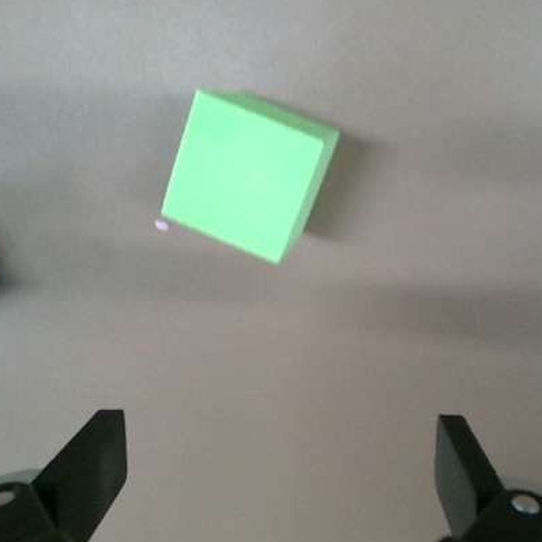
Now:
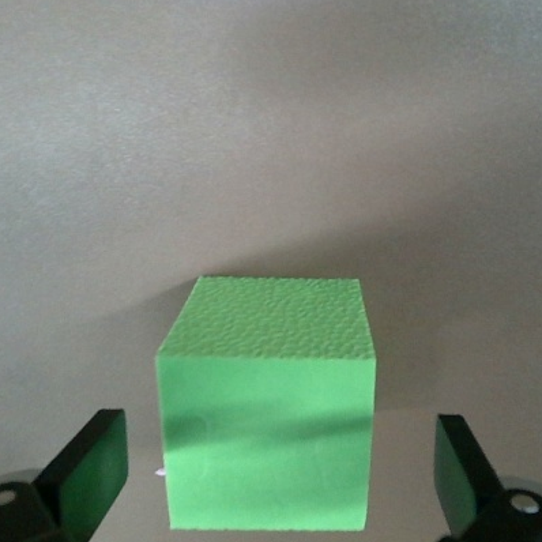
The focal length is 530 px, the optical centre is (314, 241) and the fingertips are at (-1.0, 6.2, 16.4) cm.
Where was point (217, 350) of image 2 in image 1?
[231, 101]
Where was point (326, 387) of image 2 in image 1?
[286, 149]
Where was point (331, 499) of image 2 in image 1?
[264, 224]
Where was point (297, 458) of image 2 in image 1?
[253, 187]
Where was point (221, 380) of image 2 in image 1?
[228, 121]
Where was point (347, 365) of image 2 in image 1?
[304, 139]
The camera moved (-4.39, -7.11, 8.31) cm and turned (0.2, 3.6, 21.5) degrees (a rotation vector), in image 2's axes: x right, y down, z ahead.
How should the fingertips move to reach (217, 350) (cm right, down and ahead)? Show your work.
Same point in image 1: (231, 101)
Lens distortion: small
Corrected for the turn = (231, 101) rotated by (-0.2, -3.6, -21.5) degrees = (151, 148)
Shift in y = 148 - 350 = -202 px
Pixels from centre = 148 - 241 = -93 px
Depth = (focal length × move down - pixels from centre × move ahead) / shift = (530 × (-7.11) - (-93) × 8.31) / (-202) = (-3768.3 - (-772.83)) / (-202) = -2995.47 / (-202) = 14.8 cm
Right of the camera = (x - centre x) × depth / focal length = (217 - 314) × 14.8 / 530 = -2.7 cm
Down from the camera = (y - centre y) × depth / focal length = (350 - 241) × 14.8 / 530 = 3.0 cm
From the fingertips = (right, down, depth) - fingertips = (-2.7, 3.0, 14.8) - (-1.0, 6.2, 16.4) = (-1.7, -3.2, -1.6) cm
Is that point where the fingertips would close? no
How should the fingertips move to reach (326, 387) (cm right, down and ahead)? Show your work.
Same point in image 1: (286, 149)
Lens distortion: small
Corrected for the turn = (286, 149) rotated by (-0.2, -3.6, -21.5) degrees = (222, 173)
Shift in y = 173 - 387 = -214 px
Pixels from centre = 173 - 241 = -68 px
Depth = (focal length × move down - pixels from centre × move ahead) / shift = (530 × (-7.11) - (-68) × 8.31) / (-214) = (-3768.3 - (-565.08)) / (-214) = -3203.22 / (-214) = 15.0 cm
Right of the camera = (x - centre x) × depth / focal length = (326 - 314) × 15.0 / 530 = 0.3 cm
Down from the camera = (y - centre y) × depth / focal length = (387 - 241) × 15.0 / 530 = 4.1 cm
From the fingertips = (right, down, depth) - fingertips = (0.3, 4.1, 15.0) - (-1.0, 6.2, 16.4) = (1.3, -2.1, -1.4) cm
Is that point where the fingertips would close? no
